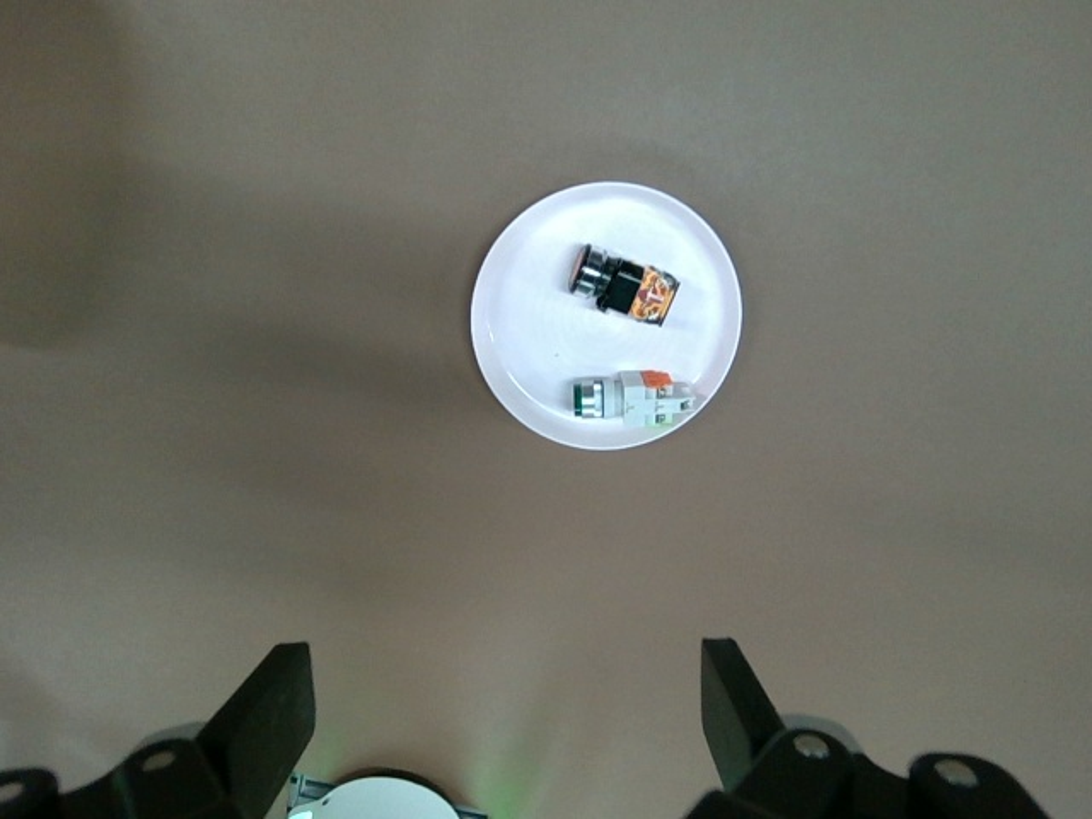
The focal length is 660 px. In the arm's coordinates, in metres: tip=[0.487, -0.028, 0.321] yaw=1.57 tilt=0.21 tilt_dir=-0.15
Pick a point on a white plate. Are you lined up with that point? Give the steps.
White plate: pixel (540, 336)
Going straight down, the gripper lands at: (544, 351)
Offset right in the image ≈ -0.003 m
Offset up in the image ≈ 0.010 m
Image right, in the arm's axes = (cos(yaw), sin(yaw)) = (cos(1.57), sin(1.57)) = (0.001, 1.000)
Image up, in the arm's axes = (-sin(yaw), cos(yaw)) = (-1.000, 0.001)
Move = offset right * image right + offset up * image up = -0.003 * (0.001, 1.000) + 0.010 * (-1.000, 0.001) = (-0.010, -0.003) m
Goal = tip + move = (0.487, -0.028) + (-0.010, -0.003) = (0.477, -0.031) m
Length of the move = sqrt((-0.010)^2 + (-0.003)^2) = 0.010 m
Lined up (within 0.02 m)? 0.010 < 0.02, so yes
